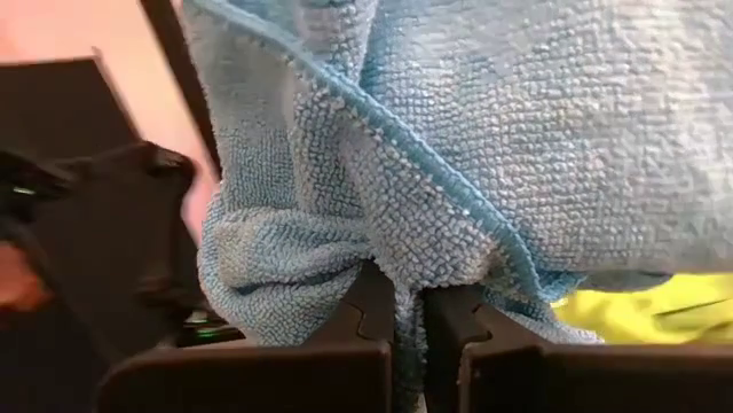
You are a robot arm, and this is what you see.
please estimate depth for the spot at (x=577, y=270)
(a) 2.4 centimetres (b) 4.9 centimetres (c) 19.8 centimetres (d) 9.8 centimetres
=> d
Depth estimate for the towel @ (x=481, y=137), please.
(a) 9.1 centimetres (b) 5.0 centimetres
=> a
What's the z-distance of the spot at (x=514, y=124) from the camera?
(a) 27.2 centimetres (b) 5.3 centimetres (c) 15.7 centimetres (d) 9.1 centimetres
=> d
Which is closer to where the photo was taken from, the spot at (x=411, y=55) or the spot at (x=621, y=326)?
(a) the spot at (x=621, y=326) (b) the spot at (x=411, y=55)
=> b
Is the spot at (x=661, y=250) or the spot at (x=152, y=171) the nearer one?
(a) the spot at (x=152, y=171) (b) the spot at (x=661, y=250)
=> b
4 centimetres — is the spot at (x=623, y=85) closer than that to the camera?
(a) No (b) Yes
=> a
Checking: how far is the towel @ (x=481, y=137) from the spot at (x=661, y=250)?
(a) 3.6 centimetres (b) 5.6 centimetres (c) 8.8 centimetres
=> b
